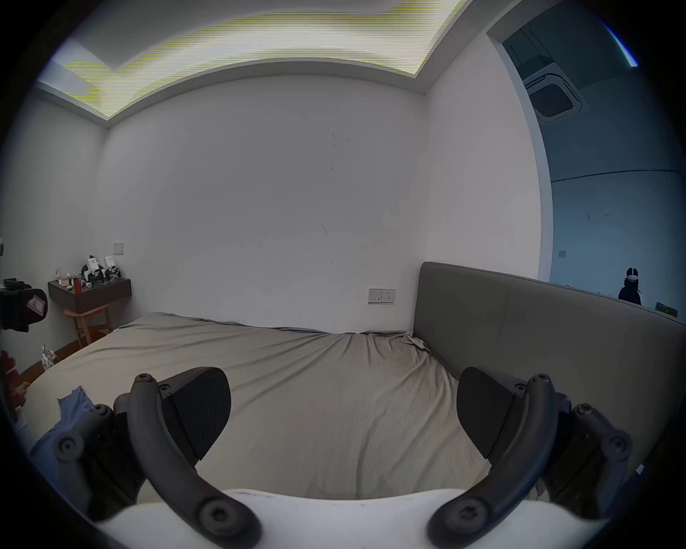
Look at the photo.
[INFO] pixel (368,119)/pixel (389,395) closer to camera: Pixel (389,395)
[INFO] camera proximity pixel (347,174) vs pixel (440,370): Pixel (440,370)
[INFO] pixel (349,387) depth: 0.74 meters
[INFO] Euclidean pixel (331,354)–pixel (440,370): 0.56 meters
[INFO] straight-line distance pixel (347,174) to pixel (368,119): 0.47 meters
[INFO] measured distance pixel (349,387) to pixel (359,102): 1.71 meters
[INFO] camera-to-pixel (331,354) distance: 1.00 meters
